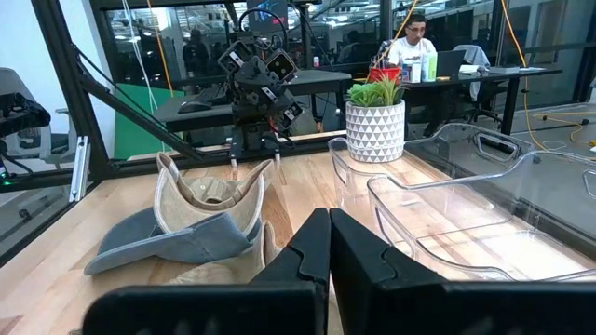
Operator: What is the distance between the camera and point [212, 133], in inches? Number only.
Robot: 43.7
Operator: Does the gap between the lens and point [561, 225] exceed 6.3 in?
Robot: Yes
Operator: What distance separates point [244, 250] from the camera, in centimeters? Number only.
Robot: 36.8
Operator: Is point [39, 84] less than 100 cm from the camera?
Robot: No
